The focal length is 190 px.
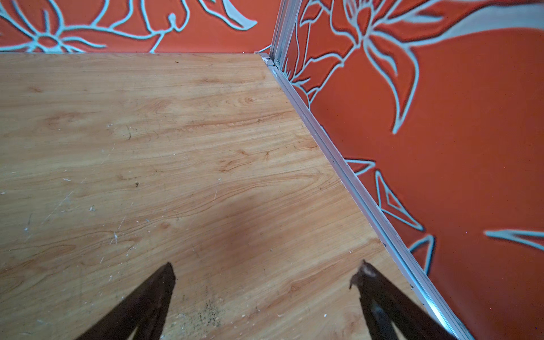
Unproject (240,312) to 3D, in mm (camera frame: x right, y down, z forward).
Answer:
(-25, 138, 190)

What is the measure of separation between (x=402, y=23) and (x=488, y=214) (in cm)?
25.8

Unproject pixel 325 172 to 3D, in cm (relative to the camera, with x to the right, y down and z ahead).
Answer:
(9.8, 1.2, 31.4)

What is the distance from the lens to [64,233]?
192mm

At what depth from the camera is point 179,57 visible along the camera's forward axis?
39.2 cm

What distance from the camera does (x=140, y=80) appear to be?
0.333m

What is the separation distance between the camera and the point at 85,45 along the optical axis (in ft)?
1.172

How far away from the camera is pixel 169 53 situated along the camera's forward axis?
395 mm

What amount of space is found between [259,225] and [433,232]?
0.879 ft

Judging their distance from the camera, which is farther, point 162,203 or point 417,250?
point 417,250

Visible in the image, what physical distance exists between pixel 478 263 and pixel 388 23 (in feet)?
1.103

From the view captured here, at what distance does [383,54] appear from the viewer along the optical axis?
11.76 inches

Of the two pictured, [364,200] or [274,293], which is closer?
[274,293]

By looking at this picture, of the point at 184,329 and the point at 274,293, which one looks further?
the point at 274,293

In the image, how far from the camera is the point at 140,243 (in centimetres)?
20.2

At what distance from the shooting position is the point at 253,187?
269 mm

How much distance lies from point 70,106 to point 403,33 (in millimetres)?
487

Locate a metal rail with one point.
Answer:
[339, 164]
